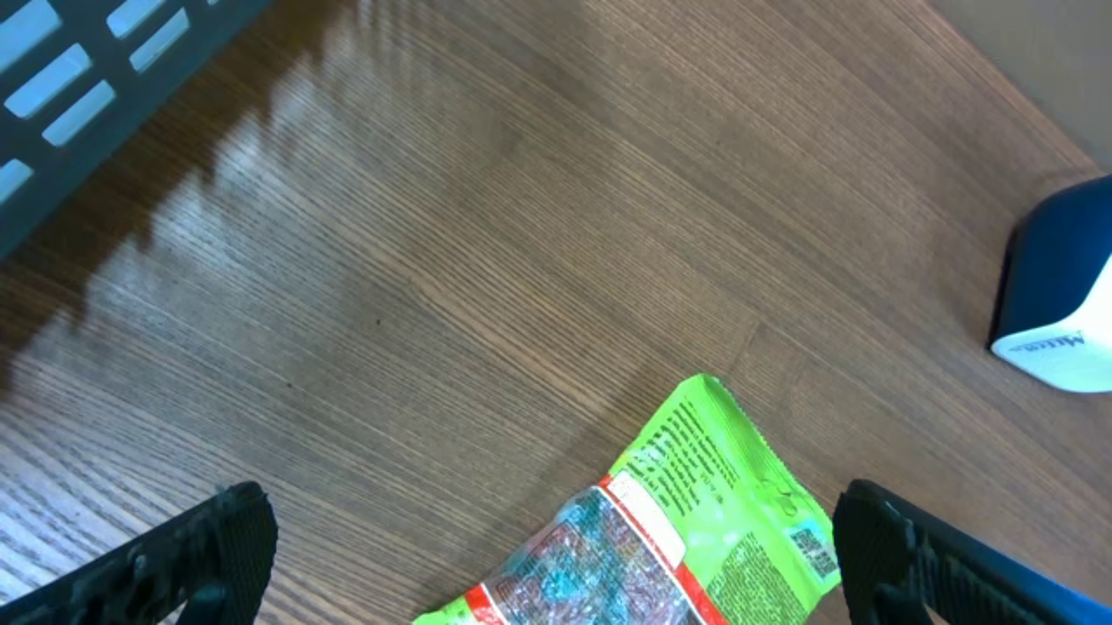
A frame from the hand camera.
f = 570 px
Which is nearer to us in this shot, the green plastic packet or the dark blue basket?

the dark blue basket

